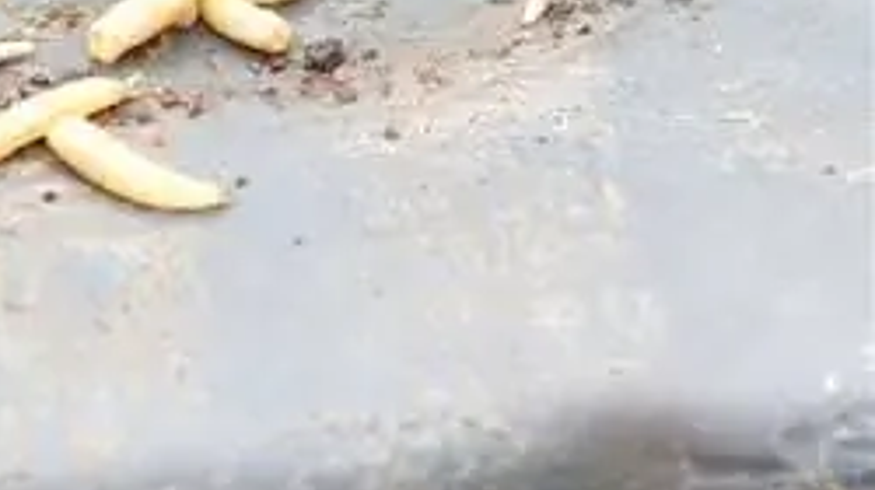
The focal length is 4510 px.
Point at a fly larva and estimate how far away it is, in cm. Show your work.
Position in the image: (131, 169)
Opposite edges: (50, 134), (218, 208)
Span in the image = sqrt((218 - 50)**2 + (208 - 134)**2) = 184 px
Real span ~ 1.1 cm
Distance from the camera = focal length * real span / span in the image = 4510 * 1.1 / 184 = 27.0 cm
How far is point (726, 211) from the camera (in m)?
0.28
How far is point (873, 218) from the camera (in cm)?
28.2
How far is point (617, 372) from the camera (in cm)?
27.5
